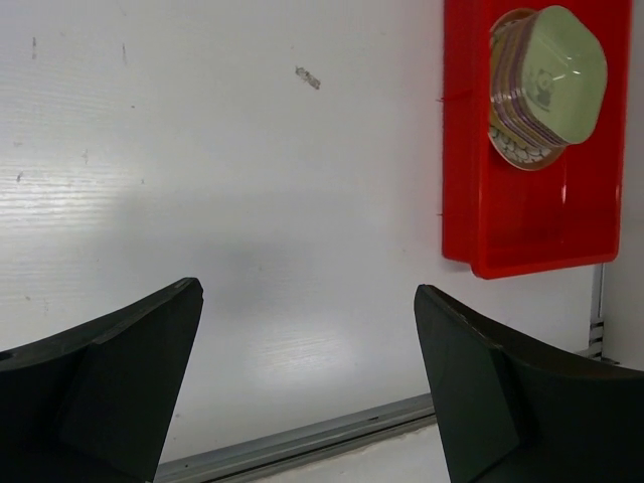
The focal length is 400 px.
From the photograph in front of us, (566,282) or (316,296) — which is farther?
(566,282)

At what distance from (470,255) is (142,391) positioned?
415mm

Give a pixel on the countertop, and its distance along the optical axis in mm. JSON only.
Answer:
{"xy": [307, 292], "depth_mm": 432}

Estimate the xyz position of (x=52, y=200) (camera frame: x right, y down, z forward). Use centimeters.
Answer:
(-22.0, -3.6, 32.0)

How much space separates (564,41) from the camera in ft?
1.600

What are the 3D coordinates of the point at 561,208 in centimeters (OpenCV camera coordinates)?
(37.8, -5.7, 61.8)

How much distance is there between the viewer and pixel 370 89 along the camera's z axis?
0.448 metres

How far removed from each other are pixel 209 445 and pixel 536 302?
51.5 cm

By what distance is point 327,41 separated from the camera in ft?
1.373

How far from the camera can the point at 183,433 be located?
384mm

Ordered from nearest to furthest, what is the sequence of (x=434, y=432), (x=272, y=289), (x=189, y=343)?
(x=189, y=343) < (x=272, y=289) < (x=434, y=432)

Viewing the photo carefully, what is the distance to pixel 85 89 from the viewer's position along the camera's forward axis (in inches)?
12.73

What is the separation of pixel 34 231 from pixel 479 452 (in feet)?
1.169

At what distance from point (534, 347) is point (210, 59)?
14.73 inches

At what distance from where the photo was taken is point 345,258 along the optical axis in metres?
0.451

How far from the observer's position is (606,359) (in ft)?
2.466

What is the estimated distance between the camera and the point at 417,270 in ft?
1.640

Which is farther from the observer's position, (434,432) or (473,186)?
(434,432)

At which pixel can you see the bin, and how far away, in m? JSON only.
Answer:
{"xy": [523, 231], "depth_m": 0.583}
